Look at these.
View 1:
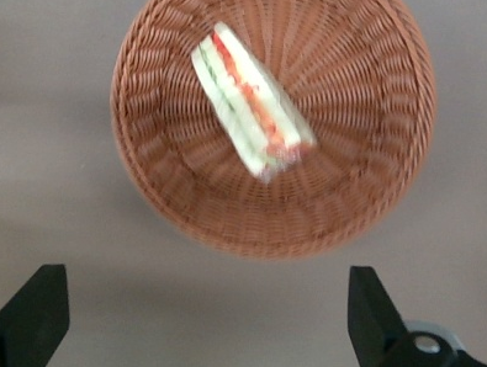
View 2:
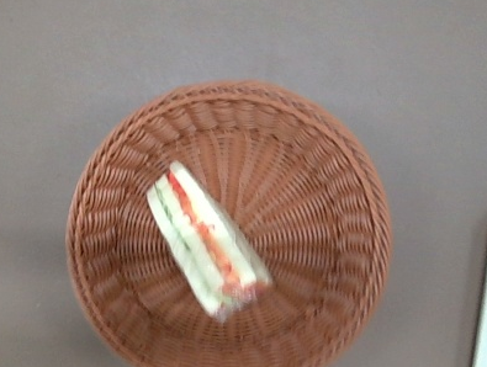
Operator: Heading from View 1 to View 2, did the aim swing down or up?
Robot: up
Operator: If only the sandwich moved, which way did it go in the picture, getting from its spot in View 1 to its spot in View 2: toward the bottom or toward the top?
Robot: toward the bottom
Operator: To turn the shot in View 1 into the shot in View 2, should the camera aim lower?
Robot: no
